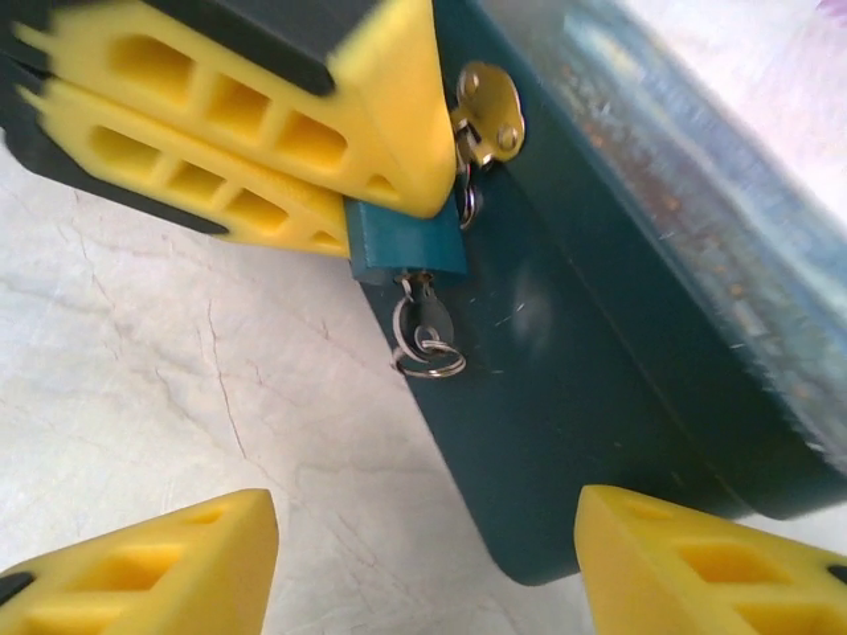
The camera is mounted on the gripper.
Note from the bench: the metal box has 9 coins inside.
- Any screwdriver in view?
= No, there's no screwdriver in view.
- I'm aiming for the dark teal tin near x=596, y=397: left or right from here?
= right
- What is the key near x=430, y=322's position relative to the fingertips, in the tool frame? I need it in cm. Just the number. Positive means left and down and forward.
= [-0.1, -2.7, +2.3]
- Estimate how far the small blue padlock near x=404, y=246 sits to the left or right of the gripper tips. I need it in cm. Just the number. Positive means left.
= +0.4
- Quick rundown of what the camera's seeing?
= A dark teal metal box with a brass-coloured latch sits on a pale, veined surface. A second gripper with yellow fingers is at a small teal padlock, which has a key and split ring in it. Two more yellow fingers show at the bottom edge of the frame.
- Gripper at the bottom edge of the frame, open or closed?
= It's open, with its two fingers well apart.
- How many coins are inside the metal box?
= There are 9 coins inside the box.
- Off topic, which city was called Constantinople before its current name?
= Istanbul
